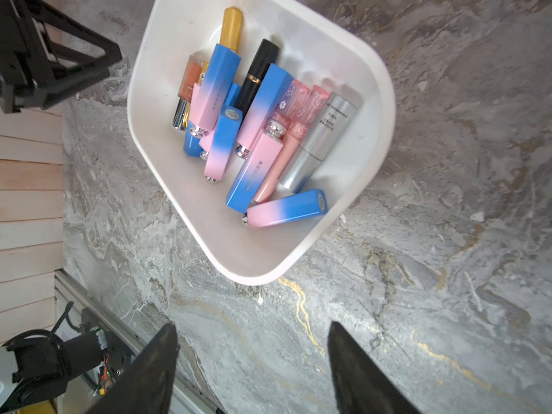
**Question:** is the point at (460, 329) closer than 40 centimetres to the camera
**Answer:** Yes.

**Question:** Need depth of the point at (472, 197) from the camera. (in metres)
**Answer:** It's 0.157 metres away.

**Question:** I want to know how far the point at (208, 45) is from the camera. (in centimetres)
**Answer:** 26.0 centimetres, roughly.

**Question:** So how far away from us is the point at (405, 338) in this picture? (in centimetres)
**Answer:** Approximately 17.9 centimetres.

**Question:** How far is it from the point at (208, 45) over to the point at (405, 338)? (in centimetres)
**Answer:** My estimate is 32.5 centimetres.

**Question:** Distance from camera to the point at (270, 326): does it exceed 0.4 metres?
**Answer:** No.

